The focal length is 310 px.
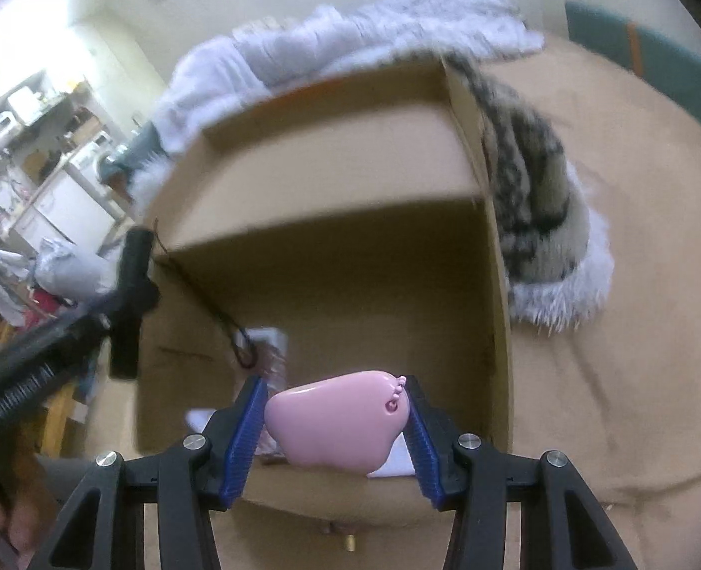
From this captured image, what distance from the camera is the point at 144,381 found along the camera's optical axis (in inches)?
8.51

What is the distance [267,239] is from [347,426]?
0.520ft

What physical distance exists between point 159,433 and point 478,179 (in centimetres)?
32.3

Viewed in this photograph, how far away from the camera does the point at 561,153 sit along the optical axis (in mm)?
229

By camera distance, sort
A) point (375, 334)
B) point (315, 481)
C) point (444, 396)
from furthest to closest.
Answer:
point (375, 334), point (444, 396), point (315, 481)

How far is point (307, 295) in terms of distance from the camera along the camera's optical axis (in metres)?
0.29

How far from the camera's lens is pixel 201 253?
23.6cm

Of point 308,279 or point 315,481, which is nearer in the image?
point 315,481

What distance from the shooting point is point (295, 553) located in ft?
0.61

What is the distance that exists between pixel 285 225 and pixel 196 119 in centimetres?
43.6

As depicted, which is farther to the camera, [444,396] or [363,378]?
[444,396]

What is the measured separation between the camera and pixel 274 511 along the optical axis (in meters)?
0.21

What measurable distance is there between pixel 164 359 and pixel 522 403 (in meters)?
0.32

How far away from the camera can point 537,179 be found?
0.829 ft

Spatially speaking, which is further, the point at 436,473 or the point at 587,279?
the point at 587,279

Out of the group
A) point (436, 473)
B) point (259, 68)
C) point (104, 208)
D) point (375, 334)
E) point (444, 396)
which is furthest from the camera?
point (104, 208)

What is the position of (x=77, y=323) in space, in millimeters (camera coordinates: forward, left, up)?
(83, 104, -13)

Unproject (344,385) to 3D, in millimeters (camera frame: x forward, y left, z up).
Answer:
(101, 2, -34)

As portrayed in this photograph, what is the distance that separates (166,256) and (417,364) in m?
0.24

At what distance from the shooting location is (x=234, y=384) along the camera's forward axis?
0.943ft

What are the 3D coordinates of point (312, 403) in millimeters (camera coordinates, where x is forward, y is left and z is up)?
(99, 13, -40)

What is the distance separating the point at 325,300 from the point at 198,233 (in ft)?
0.42

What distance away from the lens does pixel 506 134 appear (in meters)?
0.24
